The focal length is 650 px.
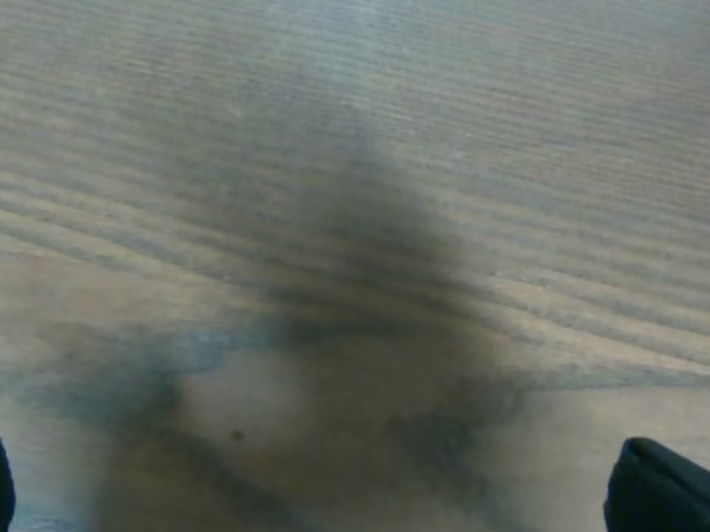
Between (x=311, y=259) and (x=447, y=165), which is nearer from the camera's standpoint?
(x=311, y=259)

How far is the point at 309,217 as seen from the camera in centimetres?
21.5

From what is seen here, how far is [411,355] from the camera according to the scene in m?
0.202

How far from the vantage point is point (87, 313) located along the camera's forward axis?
7.53 inches

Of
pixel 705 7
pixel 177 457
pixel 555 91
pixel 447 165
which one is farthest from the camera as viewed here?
pixel 705 7

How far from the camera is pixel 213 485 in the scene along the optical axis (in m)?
0.179

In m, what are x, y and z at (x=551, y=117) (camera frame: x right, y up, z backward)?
(0.073, 0.056, -0.247)

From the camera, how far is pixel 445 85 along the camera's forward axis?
0.807 ft

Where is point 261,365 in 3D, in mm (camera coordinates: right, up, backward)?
(-28, -29, -194)

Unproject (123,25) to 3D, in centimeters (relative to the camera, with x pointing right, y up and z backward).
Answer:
(-8.8, 9.1, -23.5)

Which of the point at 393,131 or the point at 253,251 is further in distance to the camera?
the point at 393,131

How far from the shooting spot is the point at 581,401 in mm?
205

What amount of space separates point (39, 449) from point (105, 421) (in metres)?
0.019

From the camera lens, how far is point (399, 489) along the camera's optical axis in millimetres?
186

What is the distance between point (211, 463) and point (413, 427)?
0.059m

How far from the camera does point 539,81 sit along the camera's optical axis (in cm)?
25.4

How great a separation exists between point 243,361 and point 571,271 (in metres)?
0.112

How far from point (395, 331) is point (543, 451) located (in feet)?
0.181

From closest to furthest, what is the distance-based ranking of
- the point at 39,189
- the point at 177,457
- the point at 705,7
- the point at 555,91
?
the point at 177,457 → the point at 39,189 → the point at 555,91 → the point at 705,7

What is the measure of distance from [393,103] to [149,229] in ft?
0.326

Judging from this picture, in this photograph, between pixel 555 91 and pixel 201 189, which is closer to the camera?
pixel 201 189

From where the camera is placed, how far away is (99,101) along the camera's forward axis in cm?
22.1

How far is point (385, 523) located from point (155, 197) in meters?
0.122
